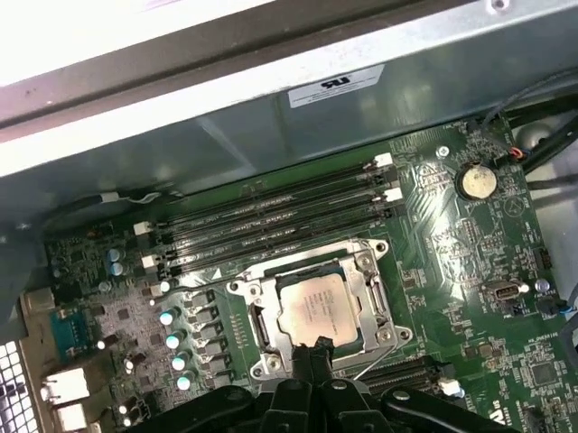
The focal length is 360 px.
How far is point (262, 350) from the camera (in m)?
0.22
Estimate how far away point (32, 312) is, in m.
0.21
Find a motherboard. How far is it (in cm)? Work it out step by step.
Position in the image: (396, 248)
Opposite edges: (110, 370), (550, 268)
Span in pixels = √((550 - 110)² + (370 - 268)²) = 452 px
True span ≈ 28.2 cm
Depth = focal length × true span / span in pixels = 360 × 28.2 / 452 = 22.5 cm
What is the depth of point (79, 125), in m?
0.08
